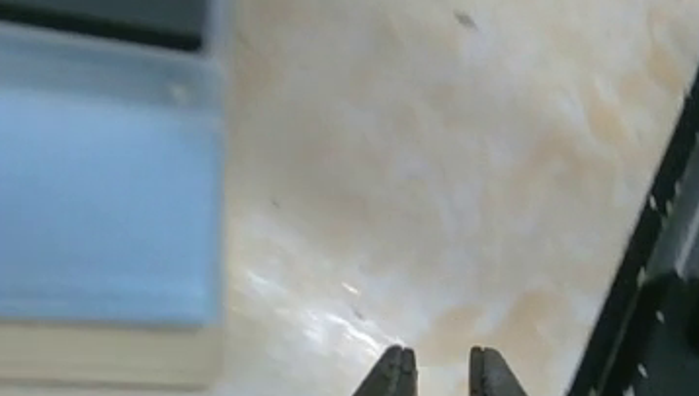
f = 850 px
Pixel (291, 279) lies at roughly 239 millimetres from the camera.
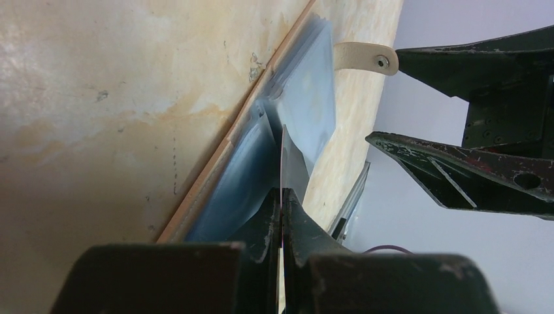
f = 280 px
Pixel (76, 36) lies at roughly 59 millimetres from the camera.
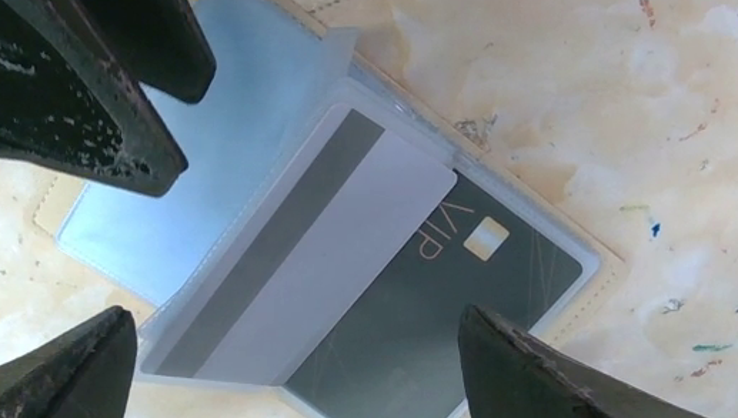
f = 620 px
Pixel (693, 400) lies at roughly 206 millimetres from the camera.
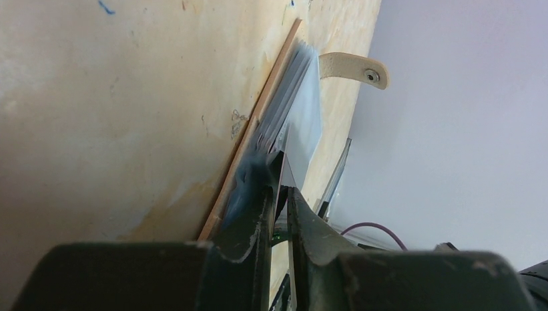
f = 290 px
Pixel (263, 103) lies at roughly 123 millimetres from the camera.
